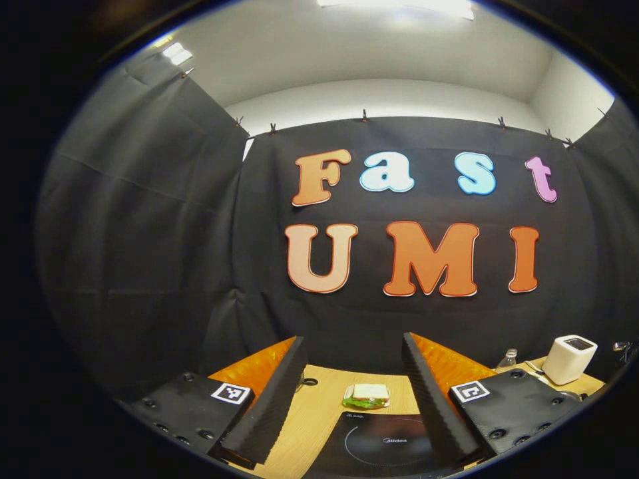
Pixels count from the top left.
what is distance of the point at column 257, row 198 to the camera
Give it in centimetres.
I'd say 98.8 centimeters.

Could you tell me how far apart the sandwich at column 367, row 396 and the point at column 403, row 155 really are? Give it in centimetres.
Around 98.2 centimeters.

distance the point at column 275, row 139 and the point at column 416, row 150
Give it in centimetres.
I'd say 75.9 centimeters.

Please tell me the depth of the point at column 363, row 294 as seen from the camera. Give it in centimetres.
Approximately 72.6 centimeters.

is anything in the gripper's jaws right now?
No, the jaws are open and empty.

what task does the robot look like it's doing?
Probably reaching to pick up the sandwich

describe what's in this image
A fisheye view of an open two-jaw gripper over a wooden table with a sandwich, a black cooktop and a white boxy device, in front of a black curtain with colourful letters spelling "Fast UMI".

